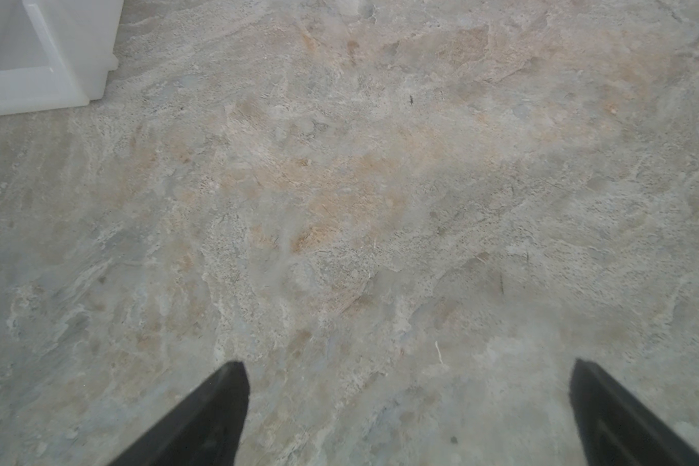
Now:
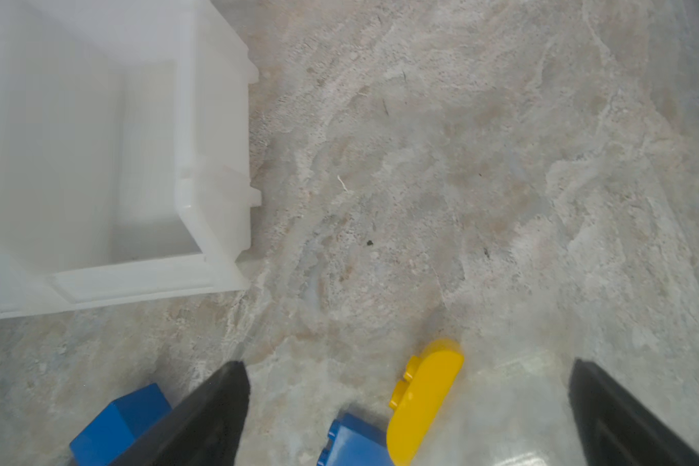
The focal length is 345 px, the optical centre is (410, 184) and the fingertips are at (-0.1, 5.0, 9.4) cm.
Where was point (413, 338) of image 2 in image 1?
out of view
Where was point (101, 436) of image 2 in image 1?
out of view
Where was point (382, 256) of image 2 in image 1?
[465, 464]
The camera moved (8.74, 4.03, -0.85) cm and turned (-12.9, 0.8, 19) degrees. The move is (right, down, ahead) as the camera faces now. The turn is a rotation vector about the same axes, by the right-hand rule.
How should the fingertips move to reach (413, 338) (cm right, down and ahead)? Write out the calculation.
Same point in image 1: out of view, so can't triangulate
Depth: about 22.3 cm
Right of the camera: about 0.2 cm
Down from the camera: about 9.3 cm
From the fingertips = (right, down, depth) - fingertips = (0.2, 9.3, 22.3) - (-0.1, 5.0, 9.4) = (0.3, 4.3, 12.9) cm
Is that point where the fingertips would close? no
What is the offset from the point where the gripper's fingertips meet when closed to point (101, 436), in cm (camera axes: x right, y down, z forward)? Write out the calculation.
Same point in image 1: out of view, so can't triangulate
Depth: about 19.5 cm
Right of the camera: about -17.5 cm
Down from the camera: about 13.4 cm
From the fingertips = (right, down, depth) - fingertips = (-17.5, 13.4, 19.5) - (-0.1, 5.0, 9.4) = (-17.4, 8.4, 10.1) cm
Is that point where the fingertips would close? no
